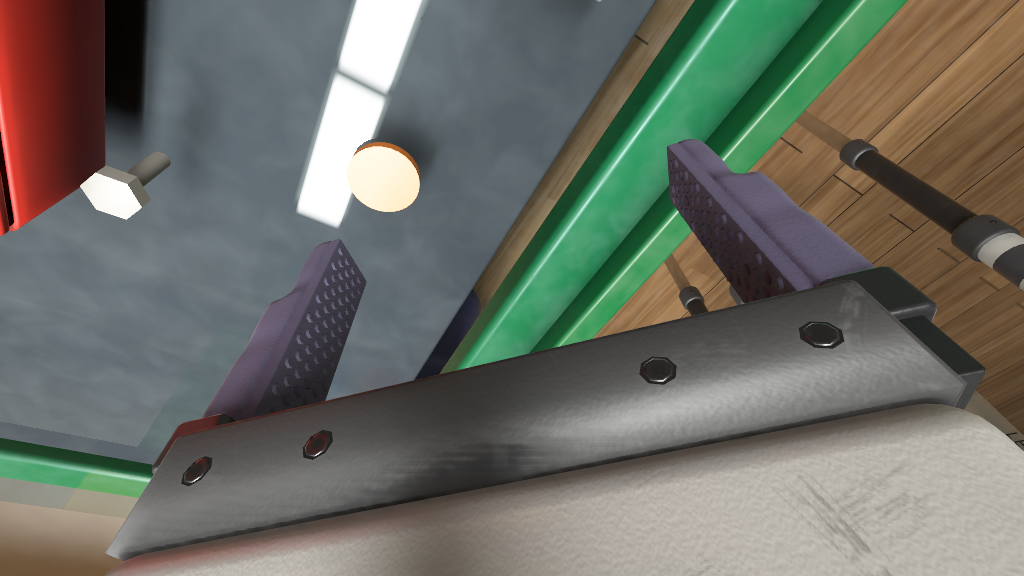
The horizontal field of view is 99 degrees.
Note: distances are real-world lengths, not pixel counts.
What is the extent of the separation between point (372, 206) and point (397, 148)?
0.165 ft

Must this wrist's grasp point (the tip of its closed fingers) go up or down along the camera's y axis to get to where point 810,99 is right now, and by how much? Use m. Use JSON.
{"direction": "up", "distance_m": 0.108}

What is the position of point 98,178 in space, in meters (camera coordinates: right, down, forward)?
(-0.245, -0.065, 0.262)

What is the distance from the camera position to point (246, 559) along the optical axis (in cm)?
5.4

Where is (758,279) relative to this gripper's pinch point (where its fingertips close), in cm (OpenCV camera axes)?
(5.5, 2.2, -5.7)

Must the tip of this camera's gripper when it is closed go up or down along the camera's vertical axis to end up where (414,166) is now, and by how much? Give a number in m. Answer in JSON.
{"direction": "up", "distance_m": 0.064}

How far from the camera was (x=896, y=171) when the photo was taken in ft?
2.463

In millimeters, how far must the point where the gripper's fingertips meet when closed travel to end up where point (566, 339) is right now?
313

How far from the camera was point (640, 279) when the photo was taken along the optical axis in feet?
1.324

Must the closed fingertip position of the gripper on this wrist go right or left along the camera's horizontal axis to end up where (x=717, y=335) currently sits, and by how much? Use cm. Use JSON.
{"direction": "right", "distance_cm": 3.1}

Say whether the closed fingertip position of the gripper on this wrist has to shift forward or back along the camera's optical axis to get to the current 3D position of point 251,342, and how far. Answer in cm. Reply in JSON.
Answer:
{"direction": "back", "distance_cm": 3.4}

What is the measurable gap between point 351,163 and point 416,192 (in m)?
0.049

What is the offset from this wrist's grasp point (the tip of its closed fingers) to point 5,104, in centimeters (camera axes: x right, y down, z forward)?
(-24.2, -6.5, 6.3)

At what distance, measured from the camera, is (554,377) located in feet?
0.207

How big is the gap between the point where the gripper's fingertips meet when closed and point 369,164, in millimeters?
203

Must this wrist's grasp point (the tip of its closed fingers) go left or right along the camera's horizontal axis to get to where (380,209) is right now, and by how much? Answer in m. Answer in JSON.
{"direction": "left", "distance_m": 0.098}

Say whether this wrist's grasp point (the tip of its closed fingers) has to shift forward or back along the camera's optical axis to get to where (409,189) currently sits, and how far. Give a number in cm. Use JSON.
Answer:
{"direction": "forward", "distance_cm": 18.0}

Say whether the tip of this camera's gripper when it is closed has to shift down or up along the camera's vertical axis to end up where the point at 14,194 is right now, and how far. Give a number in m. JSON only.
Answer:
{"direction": "up", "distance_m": 0.028}

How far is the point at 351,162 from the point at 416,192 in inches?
1.94

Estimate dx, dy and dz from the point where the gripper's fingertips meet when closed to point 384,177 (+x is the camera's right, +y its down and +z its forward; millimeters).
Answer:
(-90, -57, 172)
